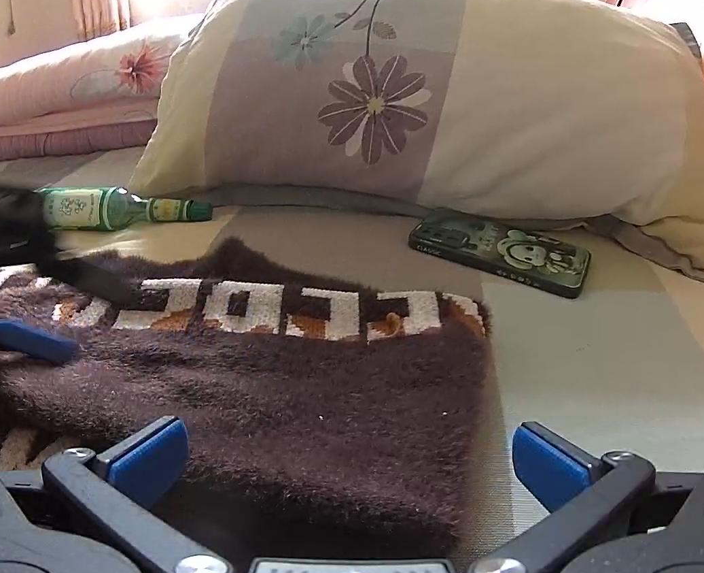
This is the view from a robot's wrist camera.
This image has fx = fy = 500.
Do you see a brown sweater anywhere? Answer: yes
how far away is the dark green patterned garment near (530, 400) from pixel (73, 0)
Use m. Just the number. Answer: not visible
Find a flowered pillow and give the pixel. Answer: (438, 105)
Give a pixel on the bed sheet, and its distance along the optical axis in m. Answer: (676, 384), 0.288 metres
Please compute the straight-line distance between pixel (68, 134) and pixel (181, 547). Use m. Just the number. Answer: 0.922
